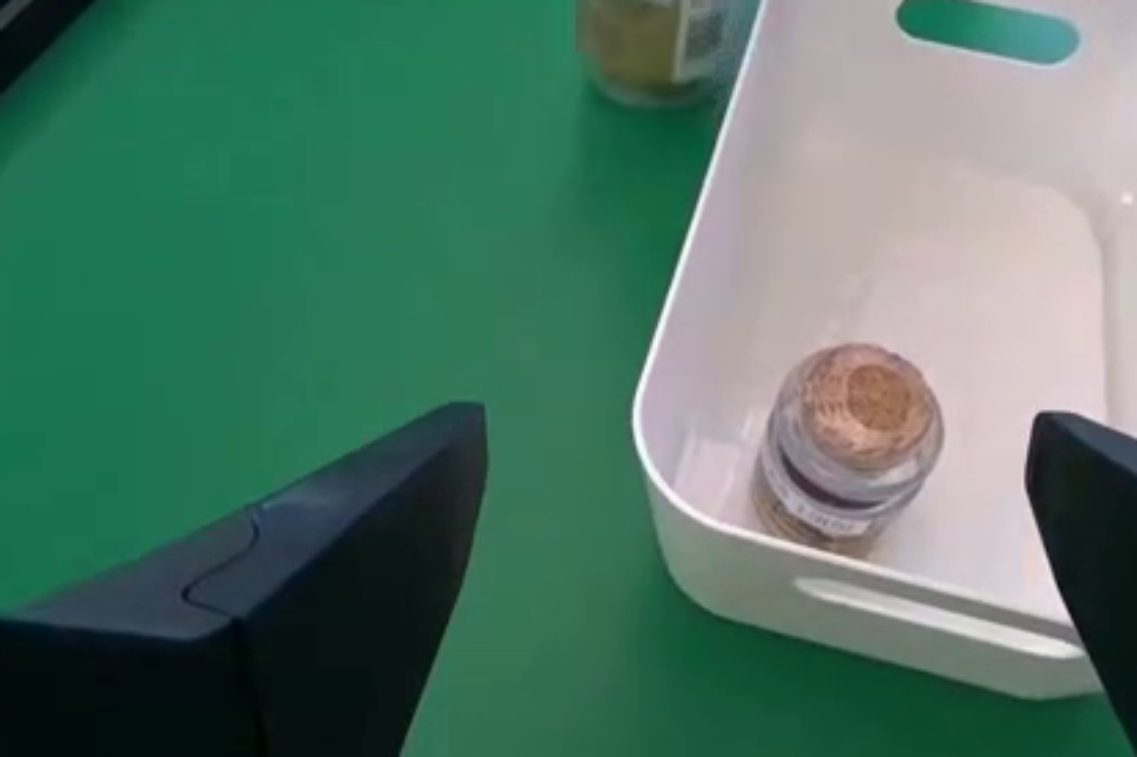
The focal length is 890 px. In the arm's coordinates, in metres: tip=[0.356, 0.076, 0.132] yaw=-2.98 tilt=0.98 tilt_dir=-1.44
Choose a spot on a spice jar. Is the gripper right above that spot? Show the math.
Spice jar: pixel (854, 425)
Where the gripper would land: (693, 701)
Offset right in the picture ≈ 0.033 m
Offset up in the picture ≈ 0.045 m
Picture right, in the arm's axes = (cos(yaw), sin(yaw)) = (cos(-2.98), sin(-2.98)) = (-0.987, -0.161)
Picture up, in the arm's axes = (-sin(yaw), cos(yaw)) = (0.161, -0.987)
Move = offset right * picture right + offset up * picture up = 0.033 * (-0.987, -0.161) + 0.045 * (0.161, -0.987) = (-0.025, -0.050) m
Goal = tip + move = (0.356, 0.076) + (-0.025, -0.050) = (0.331, 0.026) m
Length of the move = sqrt((-0.025)^2 + (-0.050)^2) = 0.056 m
Lined up (within 0.02 m)? 0.056 >= 0.02, so no
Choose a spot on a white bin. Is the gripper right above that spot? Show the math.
White bin: pixel (953, 216)
Where the gripper would land: (693, 701)
Offset right in the picture ≈ 0.093 m
Offset up in the picture ≈ 0.159 m
Picture right, in the arm's axes = (cos(yaw), sin(yaw)) = (cos(-2.98), sin(-2.98)) = (-0.987, -0.161)
Picture up, in the arm's axes = (-sin(yaw), cos(yaw)) = (0.161, -0.987)
Move = offset right * picture right + offset up * picture up = 0.093 * (-0.987, -0.161) + 0.159 * (0.161, -0.987) = (-0.066, -0.172) m
Goal = tip + move = (0.356, 0.076) + (-0.066, -0.172) = (0.290, -0.096) m
Length of the move = sqrt((-0.066)^2 + (-0.172)^2) = 0.184 m
Lined up (within 0.02 m)? 0.184 >= 0.02, so no
